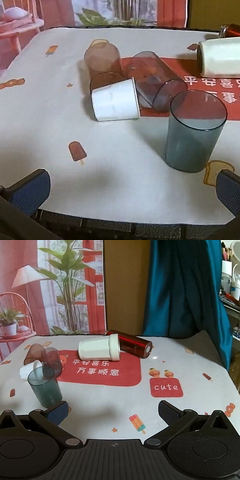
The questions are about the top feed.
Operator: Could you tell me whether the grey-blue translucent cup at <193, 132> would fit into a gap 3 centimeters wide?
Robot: No.
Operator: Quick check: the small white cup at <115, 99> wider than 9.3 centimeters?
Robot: No.
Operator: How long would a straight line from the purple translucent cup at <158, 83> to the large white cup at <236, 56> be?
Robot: 16.8 centimeters.
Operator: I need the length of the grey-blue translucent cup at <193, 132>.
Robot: 10.8 centimeters.
